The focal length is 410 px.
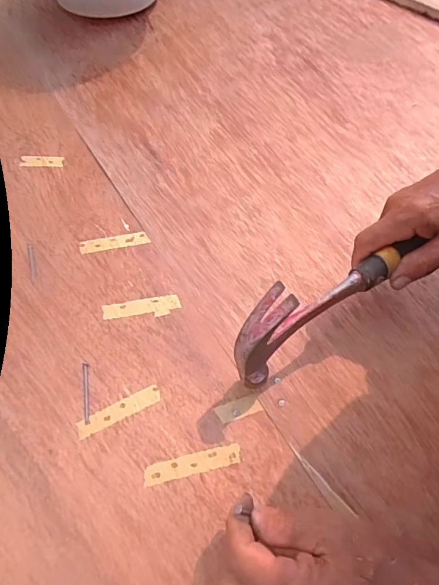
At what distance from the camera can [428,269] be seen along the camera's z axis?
326 mm

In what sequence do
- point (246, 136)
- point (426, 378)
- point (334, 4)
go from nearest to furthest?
point (426, 378)
point (246, 136)
point (334, 4)

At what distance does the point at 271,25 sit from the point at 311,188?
1.008 ft

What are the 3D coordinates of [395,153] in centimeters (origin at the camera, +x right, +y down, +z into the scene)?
(21.6, -17.1, 49.8)

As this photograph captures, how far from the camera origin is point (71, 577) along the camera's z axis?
0.304m

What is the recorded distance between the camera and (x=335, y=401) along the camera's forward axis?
0.363 m

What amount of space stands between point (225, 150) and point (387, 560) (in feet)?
1.406

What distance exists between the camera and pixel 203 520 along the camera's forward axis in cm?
32.2

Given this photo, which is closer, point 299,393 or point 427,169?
point 299,393

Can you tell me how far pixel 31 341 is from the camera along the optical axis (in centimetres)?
39.0

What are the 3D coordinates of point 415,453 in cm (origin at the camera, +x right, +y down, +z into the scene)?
(16.6, 13.7, 34.4)

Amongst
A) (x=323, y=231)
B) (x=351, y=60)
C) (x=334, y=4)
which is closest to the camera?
(x=323, y=231)

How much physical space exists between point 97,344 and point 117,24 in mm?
492

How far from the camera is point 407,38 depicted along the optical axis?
60.4cm

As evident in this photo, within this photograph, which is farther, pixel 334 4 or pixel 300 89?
pixel 334 4

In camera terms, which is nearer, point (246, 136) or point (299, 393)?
point (299, 393)

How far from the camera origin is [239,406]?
362 mm

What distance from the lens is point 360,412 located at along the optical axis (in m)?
0.359

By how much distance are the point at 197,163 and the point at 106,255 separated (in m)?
0.158

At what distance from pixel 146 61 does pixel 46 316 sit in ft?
1.279

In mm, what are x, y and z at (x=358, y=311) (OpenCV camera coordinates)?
(138, 19, 402)

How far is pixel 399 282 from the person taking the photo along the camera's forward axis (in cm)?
33.8

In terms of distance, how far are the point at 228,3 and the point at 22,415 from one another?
0.646 metres
